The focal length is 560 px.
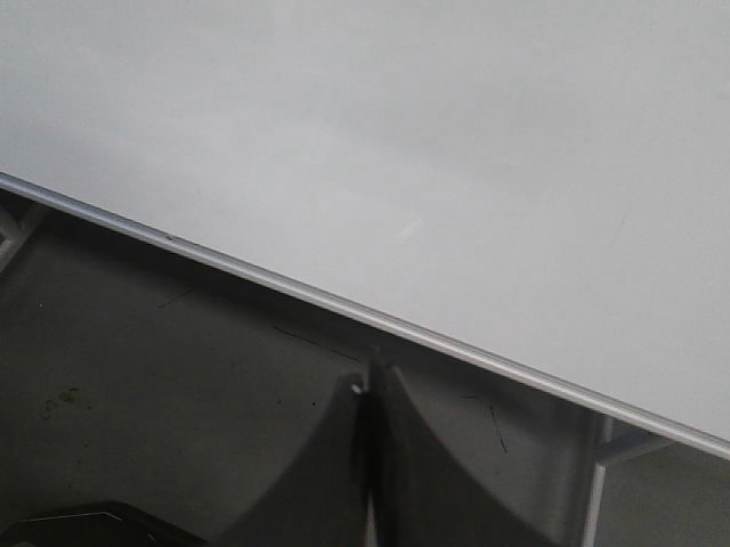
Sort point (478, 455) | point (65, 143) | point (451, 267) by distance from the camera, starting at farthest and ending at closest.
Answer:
point (478, 455)
point (65, 143)
point (451, 267)

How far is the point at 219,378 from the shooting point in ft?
3.758

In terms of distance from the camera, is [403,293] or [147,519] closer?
[403,293]

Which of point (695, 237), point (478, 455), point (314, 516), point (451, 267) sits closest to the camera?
point (314, 516)

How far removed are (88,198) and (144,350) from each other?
2.351 feet

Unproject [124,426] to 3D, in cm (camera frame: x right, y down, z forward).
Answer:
(-45.7, 32.1, 109.3)

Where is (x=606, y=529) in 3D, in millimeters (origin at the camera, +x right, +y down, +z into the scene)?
(422, 464, 977)

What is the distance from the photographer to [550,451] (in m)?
1.101

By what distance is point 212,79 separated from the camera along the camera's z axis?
42.9cm

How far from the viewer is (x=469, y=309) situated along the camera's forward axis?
1.503ft

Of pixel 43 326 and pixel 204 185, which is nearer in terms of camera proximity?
pixel 204 185

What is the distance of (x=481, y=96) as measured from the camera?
377 millimetres

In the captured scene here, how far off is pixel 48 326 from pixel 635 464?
1.187m

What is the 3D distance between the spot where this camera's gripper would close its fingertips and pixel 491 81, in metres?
0.307

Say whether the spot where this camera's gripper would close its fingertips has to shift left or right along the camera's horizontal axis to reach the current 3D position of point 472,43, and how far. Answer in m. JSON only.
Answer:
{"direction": "right", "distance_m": 0.068}

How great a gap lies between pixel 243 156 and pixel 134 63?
10.8 cm

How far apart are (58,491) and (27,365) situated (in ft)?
0.873

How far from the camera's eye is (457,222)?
0.426m

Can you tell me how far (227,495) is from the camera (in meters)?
1.041

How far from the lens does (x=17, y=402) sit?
1104mm

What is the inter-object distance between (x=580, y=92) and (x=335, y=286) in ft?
0.799

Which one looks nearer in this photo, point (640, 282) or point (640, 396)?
point (640, 282)

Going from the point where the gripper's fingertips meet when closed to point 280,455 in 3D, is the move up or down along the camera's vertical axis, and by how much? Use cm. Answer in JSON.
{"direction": "down", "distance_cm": 34.1}

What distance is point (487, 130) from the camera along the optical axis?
1.269 ft

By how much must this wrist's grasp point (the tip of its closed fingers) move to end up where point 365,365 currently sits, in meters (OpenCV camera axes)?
(0.005, 0.186, 1.051)

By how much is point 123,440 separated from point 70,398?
14.4 centimetres

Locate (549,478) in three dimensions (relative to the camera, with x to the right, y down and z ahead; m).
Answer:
(0.357, 0.415, 1.078)
